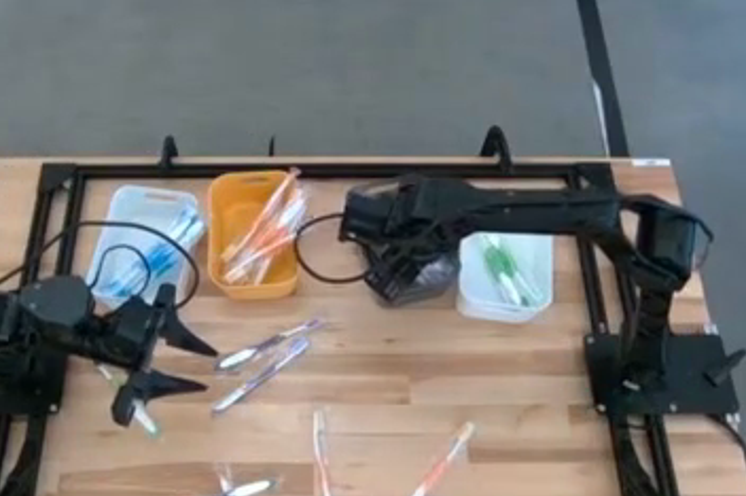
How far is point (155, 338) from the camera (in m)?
0.852
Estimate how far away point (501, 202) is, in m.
0.742
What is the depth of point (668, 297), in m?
0.768
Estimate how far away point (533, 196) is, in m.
0.729
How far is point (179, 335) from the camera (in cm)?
85.1
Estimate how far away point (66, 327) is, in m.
0.760
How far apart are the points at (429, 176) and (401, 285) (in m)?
0.202
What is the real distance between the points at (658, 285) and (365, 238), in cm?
33.6
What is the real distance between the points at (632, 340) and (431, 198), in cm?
35.1
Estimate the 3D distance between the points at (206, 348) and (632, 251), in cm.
50.4
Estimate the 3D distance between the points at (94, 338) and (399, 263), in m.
0.419
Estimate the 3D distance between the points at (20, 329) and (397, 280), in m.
0.491
